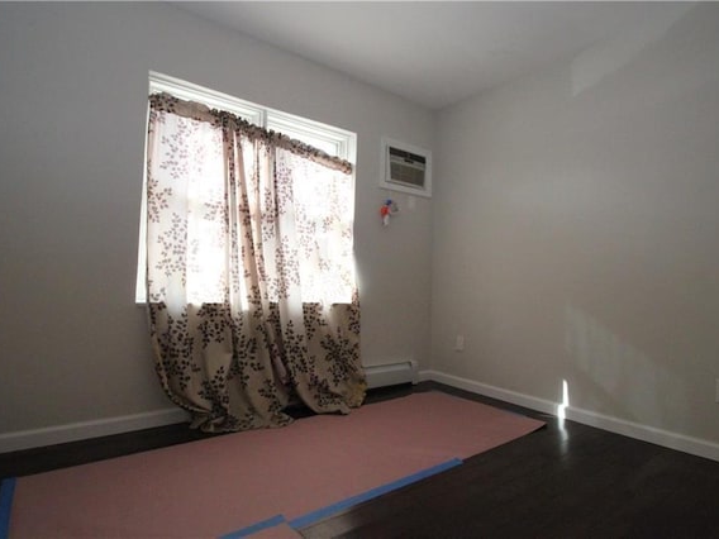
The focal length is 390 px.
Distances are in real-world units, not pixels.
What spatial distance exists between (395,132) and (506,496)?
279 cm

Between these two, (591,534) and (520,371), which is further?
(520,371)

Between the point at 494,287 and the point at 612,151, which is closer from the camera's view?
the point at 612,151

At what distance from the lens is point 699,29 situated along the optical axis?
88.0 inches

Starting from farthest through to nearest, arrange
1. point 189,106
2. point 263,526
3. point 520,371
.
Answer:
point 520,371 > point 189,106 > point 263,526

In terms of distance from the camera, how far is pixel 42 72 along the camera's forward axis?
6.22 feet

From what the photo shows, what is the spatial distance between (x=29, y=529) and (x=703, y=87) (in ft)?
12.0

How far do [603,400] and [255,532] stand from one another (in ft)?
7.39

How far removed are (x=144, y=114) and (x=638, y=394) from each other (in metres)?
3.31

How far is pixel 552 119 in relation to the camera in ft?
9.42

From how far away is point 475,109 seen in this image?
11.1 feet

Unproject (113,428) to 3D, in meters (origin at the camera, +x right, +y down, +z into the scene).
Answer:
(-1.32, 0.85, 2.04)

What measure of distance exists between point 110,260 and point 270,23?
175cm

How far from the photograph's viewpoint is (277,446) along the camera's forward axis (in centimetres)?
201

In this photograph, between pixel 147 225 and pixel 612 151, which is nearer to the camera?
pixel 147 225

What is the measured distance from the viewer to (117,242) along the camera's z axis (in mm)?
2069

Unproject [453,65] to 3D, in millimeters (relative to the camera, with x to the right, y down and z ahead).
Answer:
(705, -1535, 2916)

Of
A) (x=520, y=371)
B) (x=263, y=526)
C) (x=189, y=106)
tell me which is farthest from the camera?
(x=520, y=371)

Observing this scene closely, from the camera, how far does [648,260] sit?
2343 mm

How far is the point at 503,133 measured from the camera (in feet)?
10.4

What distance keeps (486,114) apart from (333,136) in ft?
4.35

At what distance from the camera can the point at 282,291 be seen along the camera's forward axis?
2.57m

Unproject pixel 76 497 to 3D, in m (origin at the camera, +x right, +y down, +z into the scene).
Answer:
(-1.07, 0.87, 1.44)
